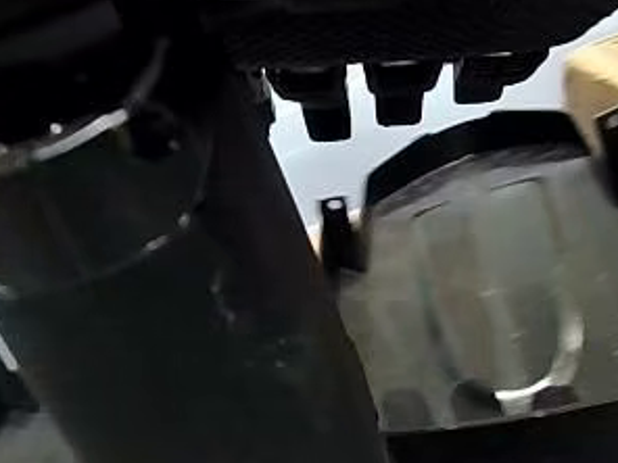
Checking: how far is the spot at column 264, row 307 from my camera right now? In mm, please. From the lens, the spot at column 264, row 307 is about 63 mm away.
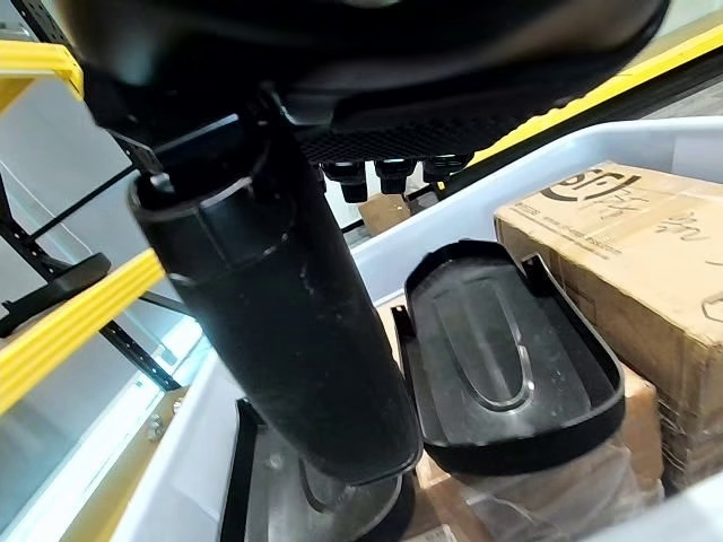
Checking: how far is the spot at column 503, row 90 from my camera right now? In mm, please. From the lens, the spot at column 503, row 90 is about 49 mm away.
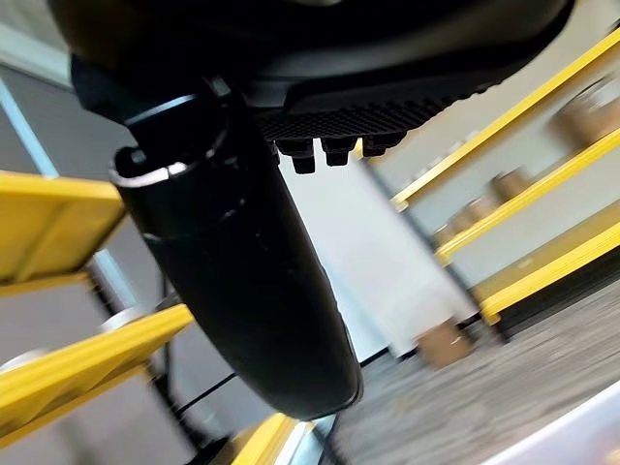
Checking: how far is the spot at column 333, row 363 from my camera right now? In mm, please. From the lens, the spot at column 333, row 363 is about 73 mm away.
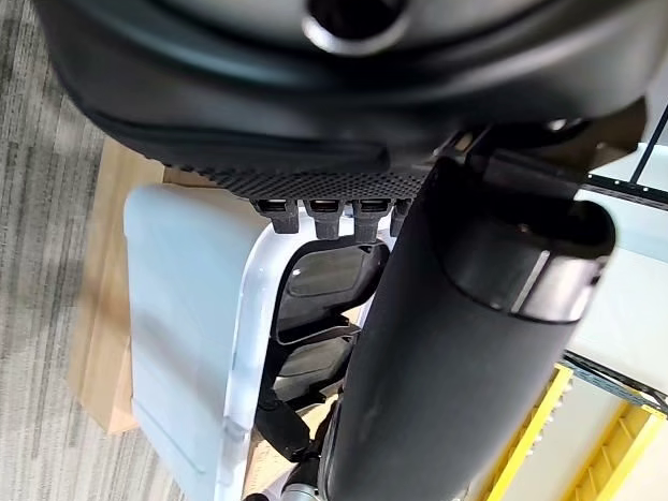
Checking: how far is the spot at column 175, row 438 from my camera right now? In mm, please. From the lens, the spot at column 175, row 438 is about 501 mm away.
